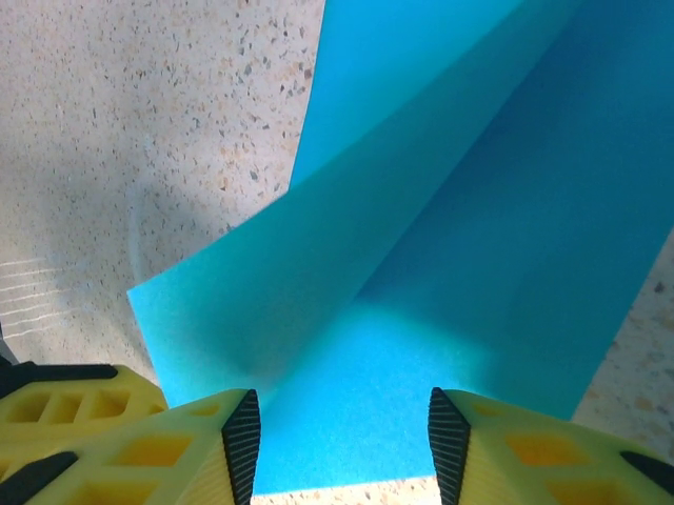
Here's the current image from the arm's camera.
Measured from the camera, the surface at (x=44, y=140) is 11.7 in away.
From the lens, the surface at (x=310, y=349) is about 5.0 in away.
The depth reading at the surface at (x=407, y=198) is 4.1 in.
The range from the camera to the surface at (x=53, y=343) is 15.0 in.
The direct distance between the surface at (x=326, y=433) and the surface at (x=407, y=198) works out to 3.3 in.
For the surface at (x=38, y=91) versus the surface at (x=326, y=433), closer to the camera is the surface at (x=326, y=433).
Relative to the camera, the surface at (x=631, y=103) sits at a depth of 2.9 in.
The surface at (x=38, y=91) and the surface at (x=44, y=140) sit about 1.3 in from each other.
